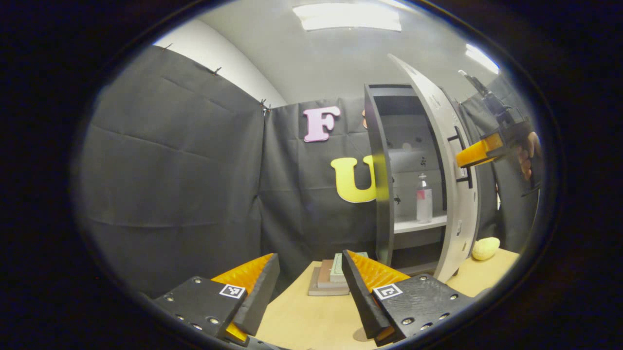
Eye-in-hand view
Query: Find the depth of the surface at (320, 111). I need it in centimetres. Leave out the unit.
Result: 110.8
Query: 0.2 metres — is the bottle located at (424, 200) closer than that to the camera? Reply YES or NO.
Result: NO
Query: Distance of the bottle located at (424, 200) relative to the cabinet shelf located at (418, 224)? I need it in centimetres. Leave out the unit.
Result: 10.2
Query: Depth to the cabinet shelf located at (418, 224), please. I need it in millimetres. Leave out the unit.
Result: 437
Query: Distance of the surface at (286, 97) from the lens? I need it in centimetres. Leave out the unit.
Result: 263.7
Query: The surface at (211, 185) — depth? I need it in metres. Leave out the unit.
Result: 0.689
